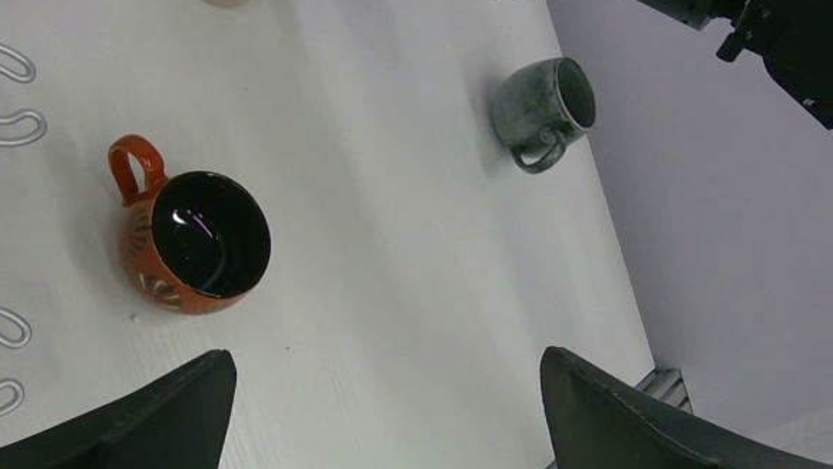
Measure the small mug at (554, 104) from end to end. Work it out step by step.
Physical size ~ 11.0 cm
Edges: (502, 143), (586, 81)
Size in pixels = sqrt((586 - 502)**2 + (143 - 81)**2) = 104 px
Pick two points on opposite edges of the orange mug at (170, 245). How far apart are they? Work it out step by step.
Physical size ~ 7.7 cm
Edges: (146, 297), (205, 172)
Size in pixels = sqrt((205 - 146)**2 + (297 - 172)**2) = 138 px
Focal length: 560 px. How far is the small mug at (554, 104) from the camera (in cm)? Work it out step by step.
Depth = focal length * physical size / size in pixels = 560 * 11.0 / 104 = 59.2 cm
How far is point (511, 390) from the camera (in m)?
0.553
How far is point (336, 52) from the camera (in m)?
0.478
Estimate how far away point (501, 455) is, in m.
0.528
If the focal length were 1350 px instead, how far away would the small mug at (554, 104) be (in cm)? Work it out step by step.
Depth = focal length * physical size / size in pixels = 1350 * 11.0 / 104 = 142.8 cm
